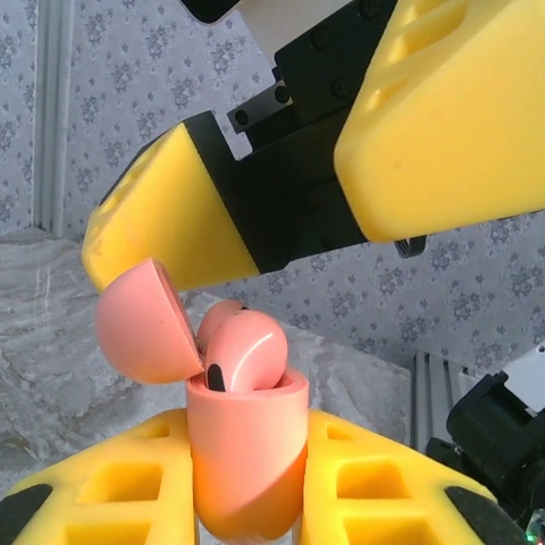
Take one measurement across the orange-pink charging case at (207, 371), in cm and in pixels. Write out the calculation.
Physical size ≈ 4.9 cm
Edges: (143, 261), (295, 521)
Size in the image = sqrt((295 - 143)^2 + (521 - 261)^2) = 301 px
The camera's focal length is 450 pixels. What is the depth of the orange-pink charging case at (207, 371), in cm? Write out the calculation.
Distance = focal length * physical size / size in the image = 450 * 4.9 / 301 = 7.3 cm
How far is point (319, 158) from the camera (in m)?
0.148
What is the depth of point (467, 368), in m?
0.698
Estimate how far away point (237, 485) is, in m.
0.069
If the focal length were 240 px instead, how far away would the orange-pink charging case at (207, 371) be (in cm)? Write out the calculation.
Distance = focal length * physical size / size in the image = 240 * 4.9 / 301 = 3.9 cm
